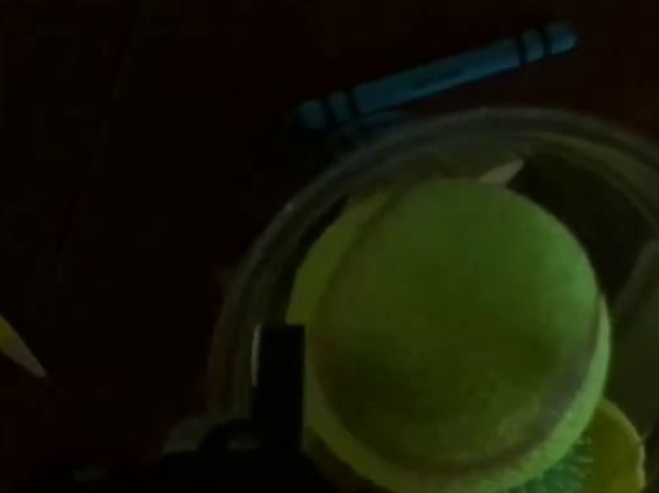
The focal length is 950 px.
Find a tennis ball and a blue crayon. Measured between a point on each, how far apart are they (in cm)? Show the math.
Tennis ball: at (449, 309), depth ≈ 17.6 cm
Blue crayon: at (328, 111), depth ≈ 25.0 cm
Offset across the image ≈ 5.2 cm
Depth offset = 25.0 - 17.6 = 7.4 cm
Straight-line distance = √(offset across the image² + depth offset²) = √(5.2² + 7.4²) = 9.0 cm
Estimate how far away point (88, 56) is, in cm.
24.5
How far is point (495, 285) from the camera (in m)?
0.17
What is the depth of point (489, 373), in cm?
17.4
